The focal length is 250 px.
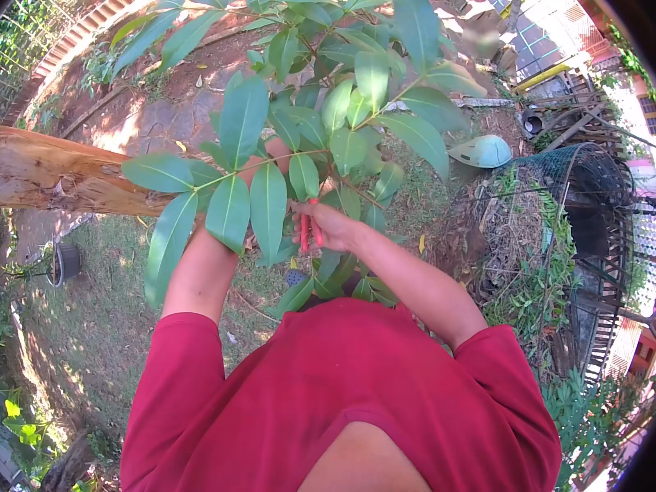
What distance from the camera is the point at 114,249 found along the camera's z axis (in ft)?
4.58

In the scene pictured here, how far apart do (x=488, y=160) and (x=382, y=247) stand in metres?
1.28

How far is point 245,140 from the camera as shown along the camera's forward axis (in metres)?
0.30

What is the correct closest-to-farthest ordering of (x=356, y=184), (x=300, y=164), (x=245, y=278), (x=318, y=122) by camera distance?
1. (x=300, y=164)
2. (x=318, y=122)
3. (x=356, y=184)
4. (x=245, y=278)

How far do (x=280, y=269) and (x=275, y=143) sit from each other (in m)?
1.09

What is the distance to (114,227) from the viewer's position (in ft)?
4.49

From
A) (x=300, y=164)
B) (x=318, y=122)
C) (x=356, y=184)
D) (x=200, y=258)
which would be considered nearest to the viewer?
(x=200, y=258)

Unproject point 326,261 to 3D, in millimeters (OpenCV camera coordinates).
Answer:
(-2, 31, 520)

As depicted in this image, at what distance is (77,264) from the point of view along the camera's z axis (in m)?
1.32

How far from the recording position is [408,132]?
276 mm

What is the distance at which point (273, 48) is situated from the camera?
0.35 m

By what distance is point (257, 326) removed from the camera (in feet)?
4.98

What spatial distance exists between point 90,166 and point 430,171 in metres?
1.67

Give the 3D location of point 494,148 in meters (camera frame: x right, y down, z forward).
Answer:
(0.993, -0.573, 1.168)

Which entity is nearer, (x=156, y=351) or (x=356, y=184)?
(x=156, y=351)

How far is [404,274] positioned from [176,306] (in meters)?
0.33

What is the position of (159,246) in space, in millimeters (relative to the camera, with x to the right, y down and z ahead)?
(-232, -1, 293)

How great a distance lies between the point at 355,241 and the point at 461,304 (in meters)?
0.20

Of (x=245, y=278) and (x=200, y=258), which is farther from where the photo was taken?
(x=245, y=278)

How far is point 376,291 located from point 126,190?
64.7 centimetres

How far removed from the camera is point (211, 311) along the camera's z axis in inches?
11.09

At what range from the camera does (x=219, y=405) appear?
0.653 ft

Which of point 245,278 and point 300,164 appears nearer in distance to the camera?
point 300,164
